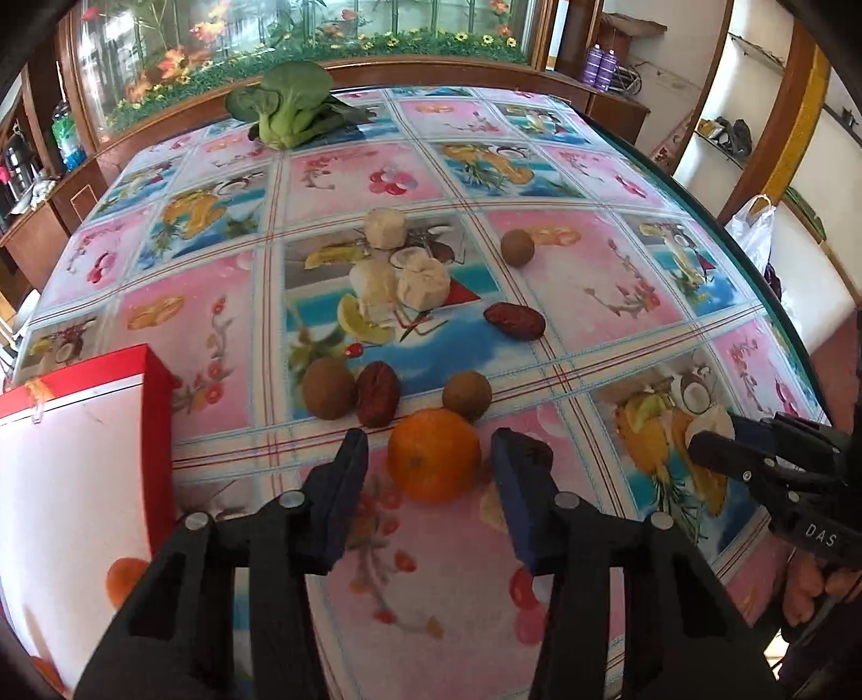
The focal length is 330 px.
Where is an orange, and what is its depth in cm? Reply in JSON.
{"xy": [434, 455], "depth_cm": 10.6}
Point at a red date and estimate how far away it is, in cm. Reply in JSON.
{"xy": [377, 393], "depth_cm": 13.4}
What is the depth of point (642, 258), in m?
0.223
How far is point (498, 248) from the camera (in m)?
0.206
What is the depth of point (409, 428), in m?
0.112
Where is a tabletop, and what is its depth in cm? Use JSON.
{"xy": [593, 280], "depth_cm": 19.9}
